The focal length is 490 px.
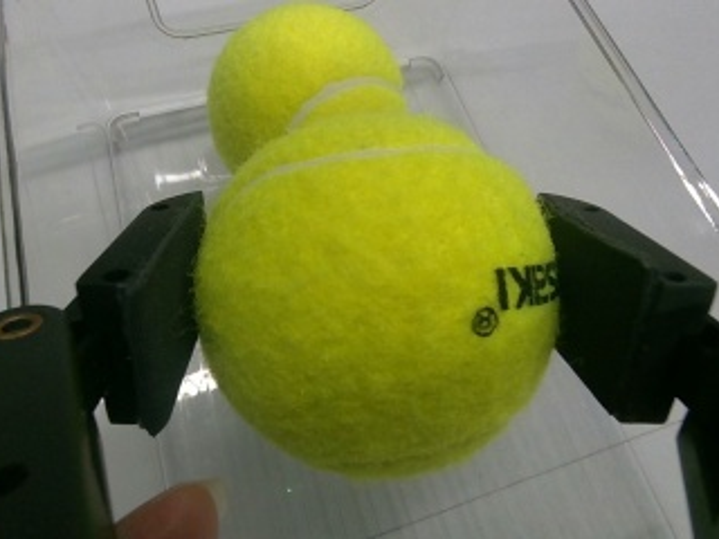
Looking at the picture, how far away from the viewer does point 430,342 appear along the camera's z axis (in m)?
0.076

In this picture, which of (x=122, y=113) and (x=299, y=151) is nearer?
(x=299, y=151)

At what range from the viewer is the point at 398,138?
0.278ft

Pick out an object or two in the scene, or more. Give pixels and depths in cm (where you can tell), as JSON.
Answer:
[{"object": "yellow tennis ball", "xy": [371, 304], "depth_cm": 7.5}, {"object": "clear plastic tray", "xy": [64, 144]}]

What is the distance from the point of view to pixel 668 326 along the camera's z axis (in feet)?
0.257

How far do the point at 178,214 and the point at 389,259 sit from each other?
0.045 metres

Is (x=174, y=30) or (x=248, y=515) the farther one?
(x=174, y=30)

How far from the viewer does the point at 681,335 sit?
79 mm

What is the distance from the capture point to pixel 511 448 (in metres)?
0.165

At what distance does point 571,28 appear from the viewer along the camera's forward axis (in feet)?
0.821

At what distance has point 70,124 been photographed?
203 mm

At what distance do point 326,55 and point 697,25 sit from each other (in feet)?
0.760

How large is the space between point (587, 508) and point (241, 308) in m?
0.143

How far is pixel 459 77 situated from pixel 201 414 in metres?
0.184

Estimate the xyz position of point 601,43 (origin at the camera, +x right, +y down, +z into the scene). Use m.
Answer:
(0.120, -0.113, 0.248)

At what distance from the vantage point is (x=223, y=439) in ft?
0.511

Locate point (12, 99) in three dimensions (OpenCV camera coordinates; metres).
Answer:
(-0.152, -0.074, 0.205)

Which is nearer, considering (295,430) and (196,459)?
(295,430)
